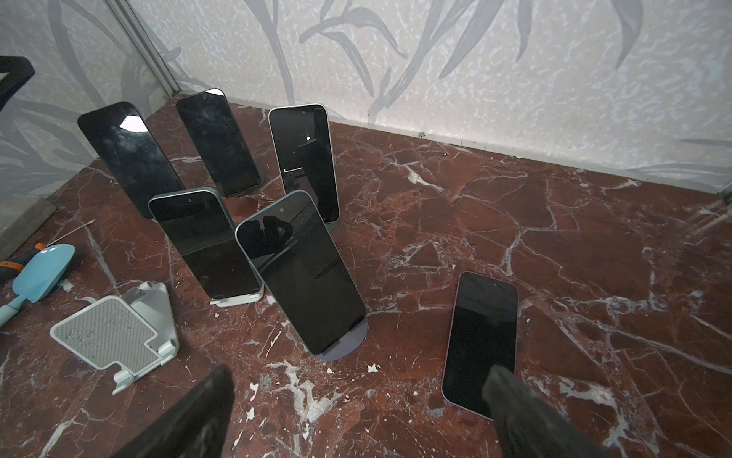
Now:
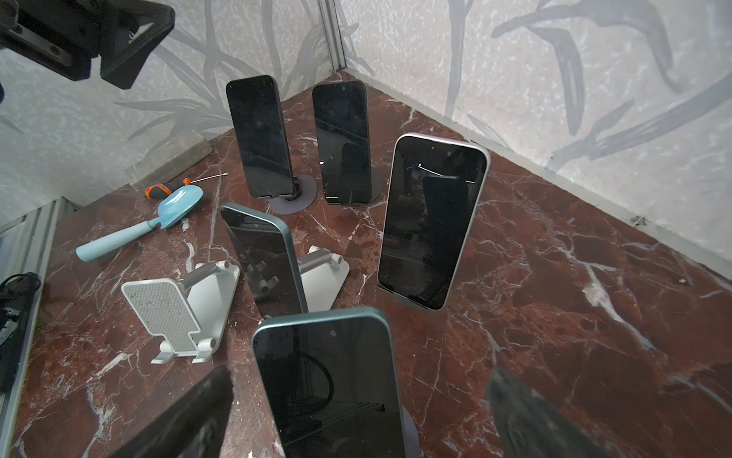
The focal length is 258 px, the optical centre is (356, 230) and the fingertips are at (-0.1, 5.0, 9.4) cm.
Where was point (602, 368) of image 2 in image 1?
[427, 209]
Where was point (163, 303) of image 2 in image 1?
[108, 325]
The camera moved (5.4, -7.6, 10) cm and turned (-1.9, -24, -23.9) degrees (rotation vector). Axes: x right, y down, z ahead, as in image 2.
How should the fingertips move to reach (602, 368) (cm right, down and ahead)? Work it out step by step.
In image 1: (427, 209)
Lens distortion: small, but non-square pixels can throw off triangulation
Estimated depth ≈ 23.0 cm
Right of the camera ≈ 22.0 cm
Down from the camera ≈ 11.4 cm
From the fingertips = (right, down, depth) - fingertips = (22.0, 11.4, 23.0) - (-0.1, 5.0, 9.4) = (22.1, 6.4, 13.6) cm
Would closing now pinch that exact spot? no
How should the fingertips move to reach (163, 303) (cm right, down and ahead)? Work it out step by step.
In image 1: (108, 325)
Lens distortion: small
Corrected for the turn = (108, 325) rotated by (1.9, 24, 23.9) degrees = (251, 231)
Shift in x = 251 - 163 = 88 px
Pixels from centre = 251 - 356 = -105 px
Depth = (focal length × move right - pixels from centre × move ahead) / shift = (258 × 5.4 - (-105) × 10) / 88 = (1393.2 - (-1050)) / 88 = 2443.2 / 88 = 27.8 cm
Right of the camera ≈ -20.8 cm
Down from the camera ≈ 7.3 cm
From the fingertips = (right, down, depth) - fingertips = (-20.8, 7.3, 27.8) - (-0.1, 5.0, 9.4) = (-20.7, 2.3, 18.4) cm
Would closing now pinch that exact spot? no
